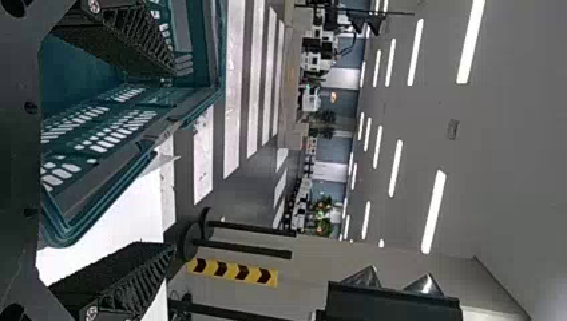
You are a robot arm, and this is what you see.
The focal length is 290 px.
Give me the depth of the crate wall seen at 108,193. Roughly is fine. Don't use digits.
twenty-one centimetres
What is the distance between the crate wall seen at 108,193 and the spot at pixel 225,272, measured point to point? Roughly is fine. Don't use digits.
two hundred forty-seven centimetres
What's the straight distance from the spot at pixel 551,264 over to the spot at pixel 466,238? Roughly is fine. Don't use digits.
one hundred thirteen centimetres
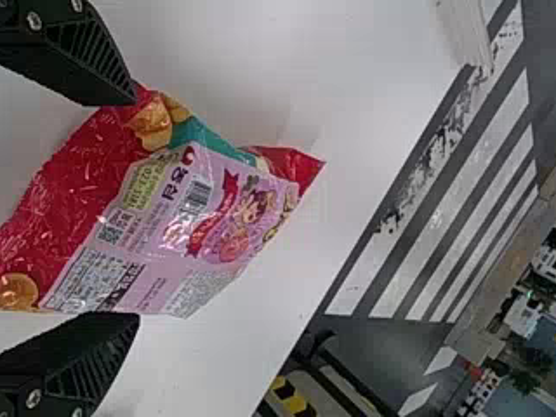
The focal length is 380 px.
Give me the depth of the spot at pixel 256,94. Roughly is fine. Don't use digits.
thirty-three centimetres
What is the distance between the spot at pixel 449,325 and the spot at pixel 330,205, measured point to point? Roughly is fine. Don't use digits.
five hundred eighty-nine centimetres
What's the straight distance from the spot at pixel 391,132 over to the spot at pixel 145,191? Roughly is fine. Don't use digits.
thirty-eight centimetres
